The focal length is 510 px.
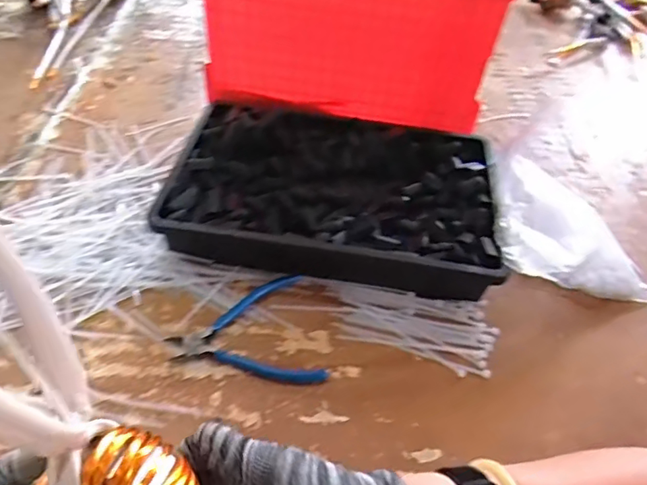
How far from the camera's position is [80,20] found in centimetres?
91.1

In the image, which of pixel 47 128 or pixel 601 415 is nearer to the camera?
pixel 601 415

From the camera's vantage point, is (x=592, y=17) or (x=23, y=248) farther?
(x=592, y=17)

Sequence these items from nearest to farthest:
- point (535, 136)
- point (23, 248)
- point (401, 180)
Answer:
1. point (23, 248)
2. point (401, 180)
3. point (535, 136)

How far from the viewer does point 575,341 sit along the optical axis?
1.736 ft

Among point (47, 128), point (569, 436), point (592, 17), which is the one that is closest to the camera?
point (569, 436)

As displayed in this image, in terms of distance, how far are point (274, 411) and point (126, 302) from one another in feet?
0.623

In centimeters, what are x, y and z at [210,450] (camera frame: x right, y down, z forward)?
(-6.2, 11.5, 28.2)

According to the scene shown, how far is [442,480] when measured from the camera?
0.911 feet

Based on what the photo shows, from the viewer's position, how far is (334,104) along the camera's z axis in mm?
732

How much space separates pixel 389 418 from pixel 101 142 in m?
0.517

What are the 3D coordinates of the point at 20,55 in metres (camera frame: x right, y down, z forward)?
(-0.496, -0.305, 0.842)

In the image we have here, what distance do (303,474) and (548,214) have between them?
461 millimetres

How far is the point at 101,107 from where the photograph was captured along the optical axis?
759 mm

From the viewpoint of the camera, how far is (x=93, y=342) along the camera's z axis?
48.8 cm

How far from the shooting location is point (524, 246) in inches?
19.99

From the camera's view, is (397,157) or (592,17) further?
(592,17)

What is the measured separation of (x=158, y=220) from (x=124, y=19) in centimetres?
63.0

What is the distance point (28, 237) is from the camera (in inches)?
21.73

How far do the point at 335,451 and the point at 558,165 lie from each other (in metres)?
0.552

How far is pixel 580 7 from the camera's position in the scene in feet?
3.540

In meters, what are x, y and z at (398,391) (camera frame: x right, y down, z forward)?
(0.069, 0.139, 0.478)

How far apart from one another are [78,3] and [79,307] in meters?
0.665
